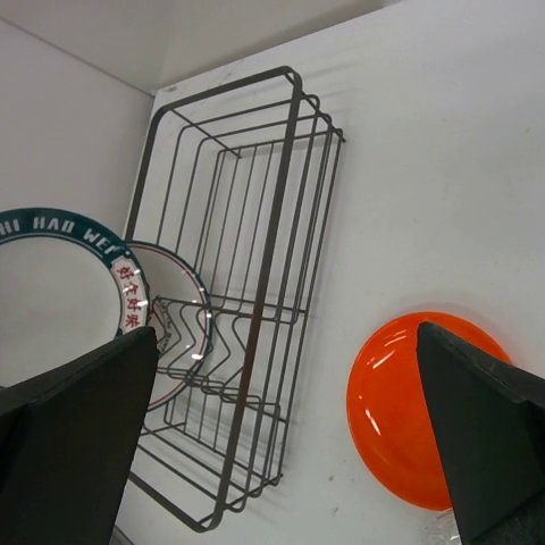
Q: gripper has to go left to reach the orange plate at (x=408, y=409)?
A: no
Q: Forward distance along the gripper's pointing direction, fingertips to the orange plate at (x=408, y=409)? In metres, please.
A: 0.074
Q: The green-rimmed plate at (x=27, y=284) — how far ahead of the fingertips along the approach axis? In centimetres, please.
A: 18.1
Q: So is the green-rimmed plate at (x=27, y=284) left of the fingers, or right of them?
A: left
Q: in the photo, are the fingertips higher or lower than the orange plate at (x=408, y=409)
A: higher
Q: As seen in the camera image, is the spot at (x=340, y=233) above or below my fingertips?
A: above
